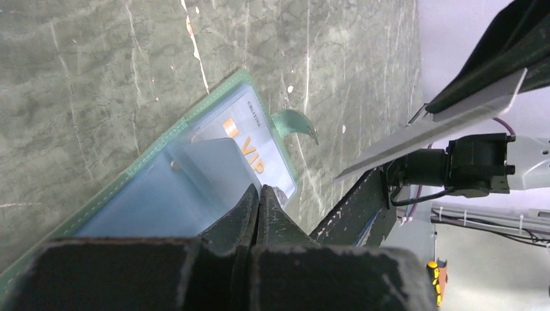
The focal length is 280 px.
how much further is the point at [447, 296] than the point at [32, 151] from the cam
approx. 913 millimeters
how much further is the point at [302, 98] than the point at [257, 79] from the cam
approx. 46 millimeters
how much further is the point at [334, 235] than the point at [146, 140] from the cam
approx. 166 millimeters
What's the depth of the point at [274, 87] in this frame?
approx. 216 millimeters
